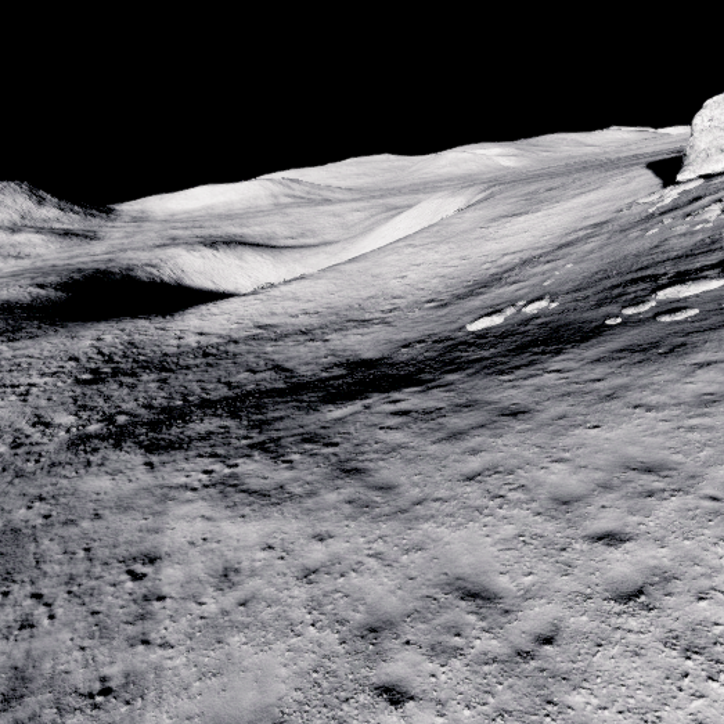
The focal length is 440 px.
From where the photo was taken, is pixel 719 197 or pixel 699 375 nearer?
pixel 699 375

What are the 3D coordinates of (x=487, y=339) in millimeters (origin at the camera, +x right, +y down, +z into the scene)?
(5724, -991, 19713)

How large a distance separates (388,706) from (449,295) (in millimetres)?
30258

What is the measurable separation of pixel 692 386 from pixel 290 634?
10110 millimetres

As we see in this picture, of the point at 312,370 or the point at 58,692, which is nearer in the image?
the point at 58,692

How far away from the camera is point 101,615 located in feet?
33.5

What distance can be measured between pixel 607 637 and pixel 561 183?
199 feet

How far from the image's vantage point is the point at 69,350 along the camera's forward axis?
4255 cm

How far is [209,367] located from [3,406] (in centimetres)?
1335

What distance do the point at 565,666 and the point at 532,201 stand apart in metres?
54.4

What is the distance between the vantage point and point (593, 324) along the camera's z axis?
16.1 metres

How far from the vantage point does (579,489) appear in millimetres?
8410

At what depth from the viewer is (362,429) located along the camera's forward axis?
14.9 meters

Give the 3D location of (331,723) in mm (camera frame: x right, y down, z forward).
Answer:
(-420, 5157, 6246)

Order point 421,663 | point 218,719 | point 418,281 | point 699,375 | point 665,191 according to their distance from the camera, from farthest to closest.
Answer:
point 418,281
point 665,191
point 699,375
point 218,719
point 421,663

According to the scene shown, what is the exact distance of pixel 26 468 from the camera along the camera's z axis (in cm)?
2052

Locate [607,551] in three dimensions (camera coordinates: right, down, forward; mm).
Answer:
(4022, 3105, 6979)

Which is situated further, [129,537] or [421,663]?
[129,537]

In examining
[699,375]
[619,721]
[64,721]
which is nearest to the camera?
[619,721]

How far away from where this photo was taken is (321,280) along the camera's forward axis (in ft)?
170

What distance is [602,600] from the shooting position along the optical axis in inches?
249

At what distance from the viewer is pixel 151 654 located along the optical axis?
8718 mm

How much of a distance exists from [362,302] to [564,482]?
34.0 metres
